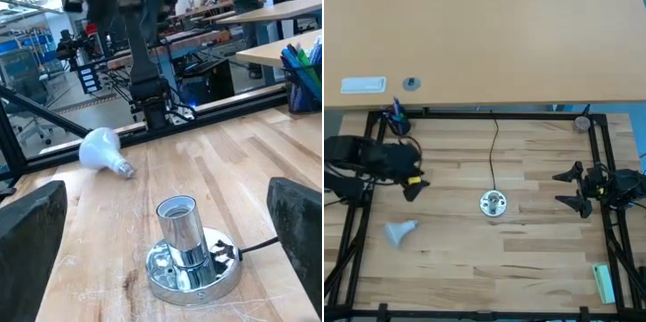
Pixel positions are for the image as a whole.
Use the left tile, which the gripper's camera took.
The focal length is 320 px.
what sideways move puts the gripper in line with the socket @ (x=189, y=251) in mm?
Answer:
right by 35
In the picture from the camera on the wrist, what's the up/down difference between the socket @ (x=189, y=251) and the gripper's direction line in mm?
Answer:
down by 145
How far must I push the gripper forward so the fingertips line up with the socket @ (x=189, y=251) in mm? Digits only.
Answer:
152
